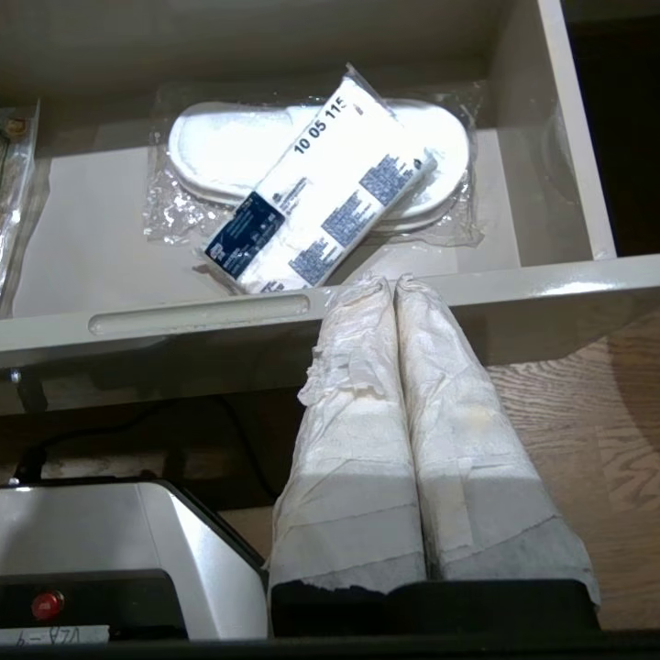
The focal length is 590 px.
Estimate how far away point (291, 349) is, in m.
0.347
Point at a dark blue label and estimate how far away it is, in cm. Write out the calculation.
Pixel: (254, 223)
Edge pixels: (219, 265), (269, 203)
Apparent size = sqrt((269 - 219)^2 + (265 - 203)^2) = 80 px
Physical size ≈ 6.5 cm
Distance = focal length * physical size / apparent size = 590 * 6.5 / 80 = 47.9 cm
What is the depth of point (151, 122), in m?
0.555
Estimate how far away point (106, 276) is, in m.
0.530
